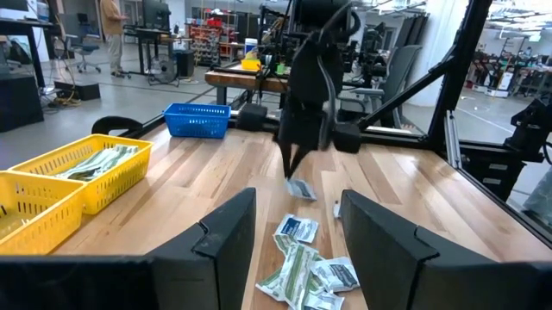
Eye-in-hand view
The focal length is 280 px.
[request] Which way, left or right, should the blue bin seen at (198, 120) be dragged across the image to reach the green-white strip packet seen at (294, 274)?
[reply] right
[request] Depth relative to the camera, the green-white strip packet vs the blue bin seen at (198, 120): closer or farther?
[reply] closer
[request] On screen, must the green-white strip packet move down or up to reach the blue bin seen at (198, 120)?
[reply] up
